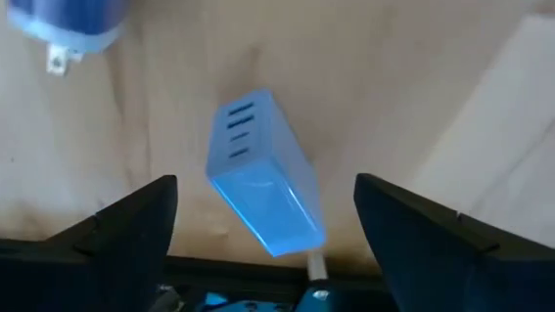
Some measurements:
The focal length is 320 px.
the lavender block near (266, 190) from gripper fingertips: 0.1 inches
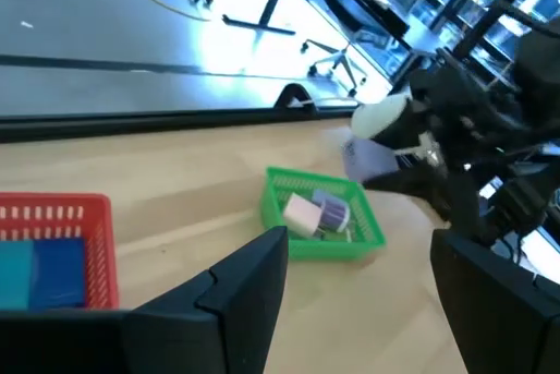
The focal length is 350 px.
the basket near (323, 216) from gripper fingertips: 13.1 inches
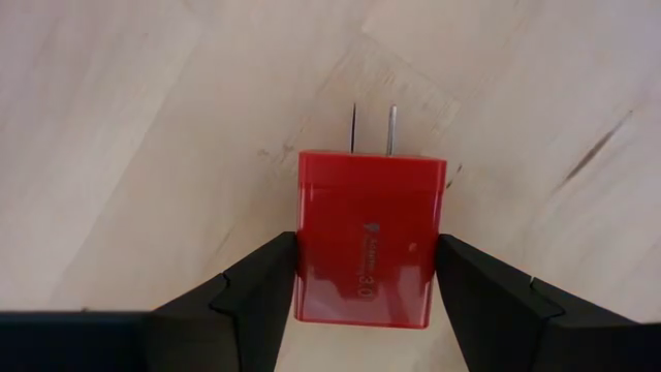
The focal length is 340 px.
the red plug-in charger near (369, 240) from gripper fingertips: 0.3 inches
